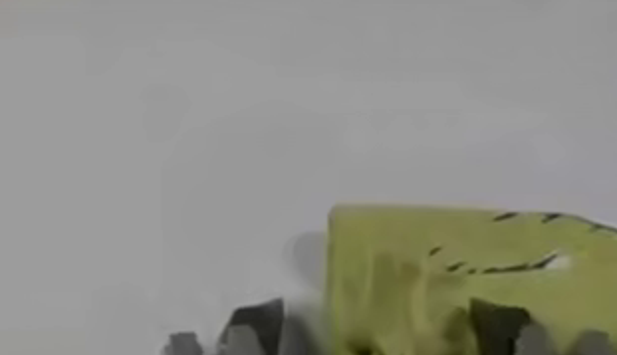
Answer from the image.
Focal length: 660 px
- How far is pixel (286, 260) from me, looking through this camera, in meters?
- roughly 0.263 m
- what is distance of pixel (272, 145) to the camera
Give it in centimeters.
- roughly 33.0 cm
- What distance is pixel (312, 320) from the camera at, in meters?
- roughly 0.238 m
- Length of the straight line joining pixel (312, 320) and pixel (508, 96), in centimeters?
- roughly 21.0 cm
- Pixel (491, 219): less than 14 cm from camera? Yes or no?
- no
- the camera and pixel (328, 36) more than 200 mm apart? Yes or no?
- yes
